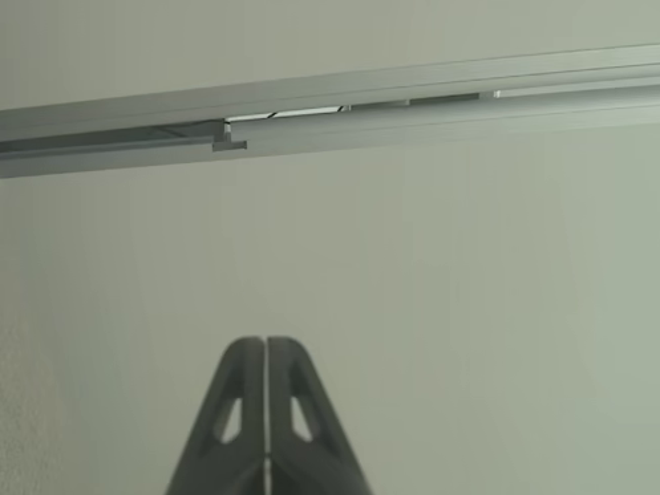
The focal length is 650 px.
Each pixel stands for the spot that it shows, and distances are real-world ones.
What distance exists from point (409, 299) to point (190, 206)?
27.0 cm

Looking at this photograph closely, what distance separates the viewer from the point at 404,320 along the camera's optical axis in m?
0.770

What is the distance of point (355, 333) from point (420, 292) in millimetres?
90

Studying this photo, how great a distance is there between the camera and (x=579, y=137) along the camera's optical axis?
0.700 metres

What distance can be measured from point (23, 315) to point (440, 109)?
1.488 ft

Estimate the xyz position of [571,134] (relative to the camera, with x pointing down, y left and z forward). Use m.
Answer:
(-0.114, -0.247, 0.698)

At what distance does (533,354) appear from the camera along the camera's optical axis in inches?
31.70

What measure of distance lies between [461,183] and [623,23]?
0.206 meters

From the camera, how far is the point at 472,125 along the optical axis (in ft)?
2.240

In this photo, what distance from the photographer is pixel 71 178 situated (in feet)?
2.187

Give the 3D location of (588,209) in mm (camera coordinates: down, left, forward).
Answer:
(-40, -279, 732)

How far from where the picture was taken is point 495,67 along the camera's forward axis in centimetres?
65.5

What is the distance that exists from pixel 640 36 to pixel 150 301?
22.32 inches

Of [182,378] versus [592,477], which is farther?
[592,477]

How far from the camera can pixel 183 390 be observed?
0.782 metres

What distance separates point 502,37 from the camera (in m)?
0.644

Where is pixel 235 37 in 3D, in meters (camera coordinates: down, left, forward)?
(-0.194, 0.087, 0.617)

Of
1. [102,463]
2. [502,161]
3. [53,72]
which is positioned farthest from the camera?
[102,463]

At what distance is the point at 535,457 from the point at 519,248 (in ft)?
1.036

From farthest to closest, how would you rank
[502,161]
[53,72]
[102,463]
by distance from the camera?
[102,463]
[502,161]
[53,72]

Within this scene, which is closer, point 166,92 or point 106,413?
point 166,92

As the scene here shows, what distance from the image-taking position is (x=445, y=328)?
30.69 inches

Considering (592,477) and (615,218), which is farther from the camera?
(592,477)
